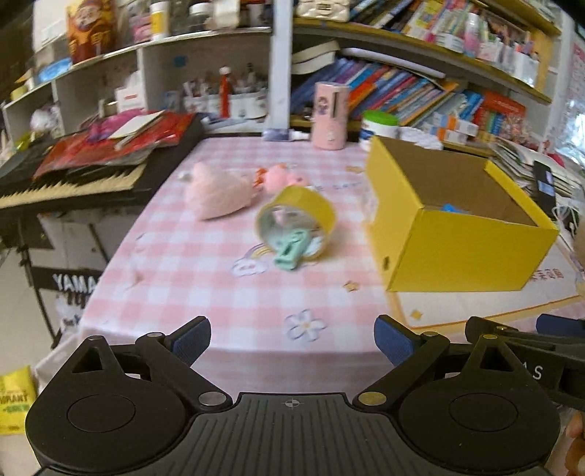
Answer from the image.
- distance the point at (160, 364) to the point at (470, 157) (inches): 20
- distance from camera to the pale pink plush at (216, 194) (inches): 14
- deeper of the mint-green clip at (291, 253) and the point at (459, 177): point at (459, 177)
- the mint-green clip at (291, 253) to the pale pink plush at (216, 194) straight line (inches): 5
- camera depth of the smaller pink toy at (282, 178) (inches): 16
